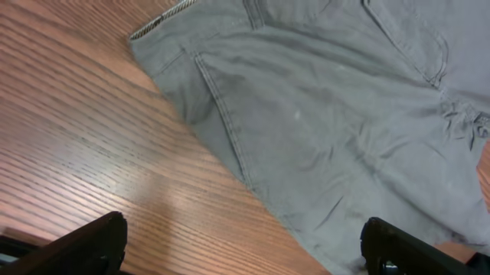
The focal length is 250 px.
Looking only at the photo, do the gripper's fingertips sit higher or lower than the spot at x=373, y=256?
higher

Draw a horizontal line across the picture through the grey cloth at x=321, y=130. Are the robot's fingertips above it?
no

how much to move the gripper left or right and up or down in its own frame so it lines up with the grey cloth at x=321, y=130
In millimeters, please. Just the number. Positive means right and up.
(89, -47)

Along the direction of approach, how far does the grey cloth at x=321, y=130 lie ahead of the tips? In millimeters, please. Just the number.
195

